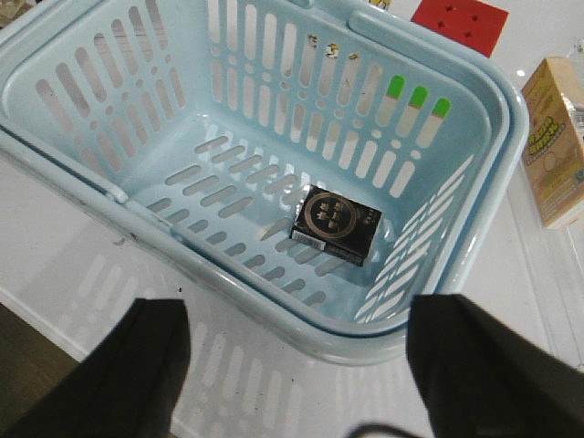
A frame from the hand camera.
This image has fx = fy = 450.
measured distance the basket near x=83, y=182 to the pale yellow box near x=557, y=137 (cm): 42.0
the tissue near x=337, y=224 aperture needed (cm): 7.2
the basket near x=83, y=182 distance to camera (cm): 24.9
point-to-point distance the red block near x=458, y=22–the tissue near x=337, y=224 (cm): 25.0
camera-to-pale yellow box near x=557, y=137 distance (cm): 43.7
